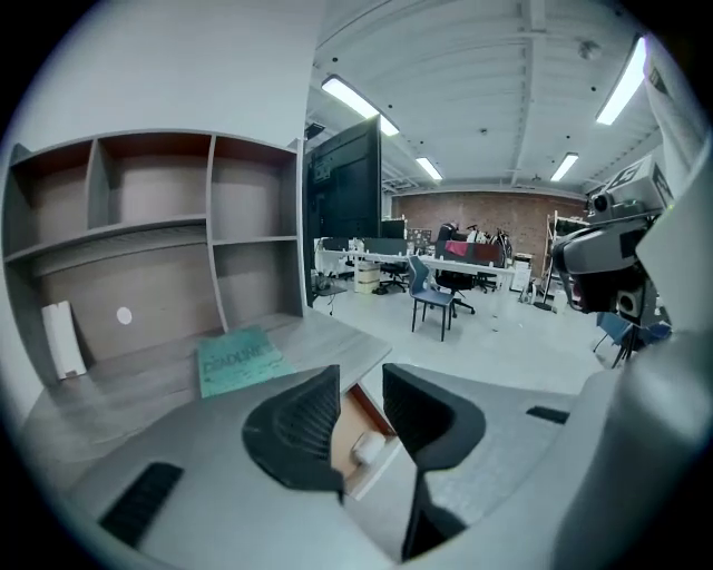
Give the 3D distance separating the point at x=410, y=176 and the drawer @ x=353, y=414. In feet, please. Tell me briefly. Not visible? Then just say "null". 15.9 feet
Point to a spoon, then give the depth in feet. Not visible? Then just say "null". null
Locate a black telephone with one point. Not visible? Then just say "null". null
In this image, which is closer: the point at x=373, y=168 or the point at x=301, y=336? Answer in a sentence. The point at x=301, y=336 is in front.
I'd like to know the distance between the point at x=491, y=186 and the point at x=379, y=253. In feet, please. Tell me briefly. Roughly 12.7 feet in a straight line.
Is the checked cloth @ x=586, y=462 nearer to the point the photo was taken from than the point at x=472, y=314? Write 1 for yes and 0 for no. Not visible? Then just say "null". null
